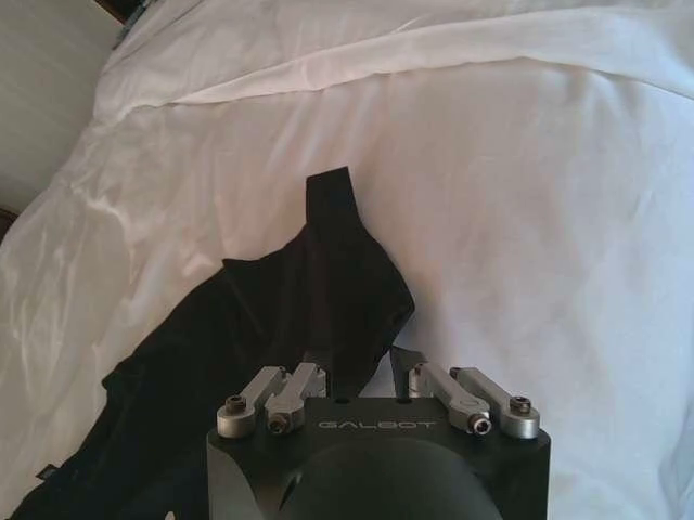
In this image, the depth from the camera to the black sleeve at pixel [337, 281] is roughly 11.0 inches.
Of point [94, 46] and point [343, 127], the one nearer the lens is point [343, 127].
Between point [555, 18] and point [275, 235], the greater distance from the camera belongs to point [275, 235].
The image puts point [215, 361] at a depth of 13.9 inches.
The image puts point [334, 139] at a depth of 15.3 inches.
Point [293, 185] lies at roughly 15.7 inches from the camera.
